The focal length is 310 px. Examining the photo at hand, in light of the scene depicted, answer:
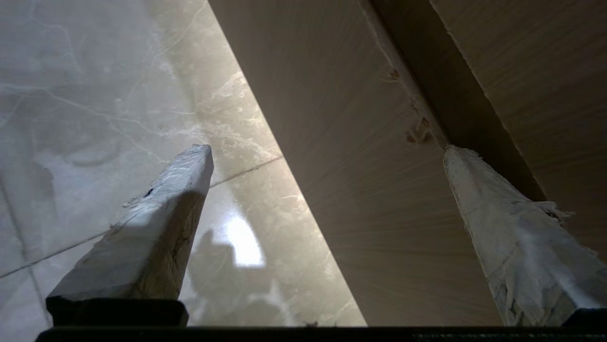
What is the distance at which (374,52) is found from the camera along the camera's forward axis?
155 millimetres

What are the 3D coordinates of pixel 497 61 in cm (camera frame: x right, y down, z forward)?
(6.1, -3.5, 9.6)

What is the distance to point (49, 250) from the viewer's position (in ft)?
1.554

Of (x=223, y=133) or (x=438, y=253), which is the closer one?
(x=438, y=253)

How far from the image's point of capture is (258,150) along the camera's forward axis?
0.579 metres

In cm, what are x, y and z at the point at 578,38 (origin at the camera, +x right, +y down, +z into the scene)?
(6.9, -3.3, 7.6)

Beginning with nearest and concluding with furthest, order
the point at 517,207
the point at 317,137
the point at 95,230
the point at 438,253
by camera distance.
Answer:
the point at 517,207
the point at 438,253
the point at 317,137
the point at 95,230

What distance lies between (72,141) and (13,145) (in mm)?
85

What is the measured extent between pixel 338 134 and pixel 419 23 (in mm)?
107

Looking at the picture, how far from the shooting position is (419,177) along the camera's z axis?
6.52 inches

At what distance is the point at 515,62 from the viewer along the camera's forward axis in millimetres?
92

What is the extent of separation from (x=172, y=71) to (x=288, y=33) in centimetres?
43.4

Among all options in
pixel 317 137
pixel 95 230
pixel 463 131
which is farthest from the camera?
pixel 95 230

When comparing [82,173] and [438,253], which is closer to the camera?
[438,253]

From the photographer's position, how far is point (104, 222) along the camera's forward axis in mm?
499

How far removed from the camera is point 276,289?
1.729 ft

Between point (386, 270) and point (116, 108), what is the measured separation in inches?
21.27

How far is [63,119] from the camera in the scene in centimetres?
52.4

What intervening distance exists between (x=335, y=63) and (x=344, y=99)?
0.023m

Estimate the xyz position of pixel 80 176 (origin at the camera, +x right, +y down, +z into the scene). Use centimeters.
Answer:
(-37.7, 0.8, 50.8)

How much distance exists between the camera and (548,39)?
0.268 feet

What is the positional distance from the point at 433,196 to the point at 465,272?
42 mm

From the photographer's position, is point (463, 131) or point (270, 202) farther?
point (270, 202)
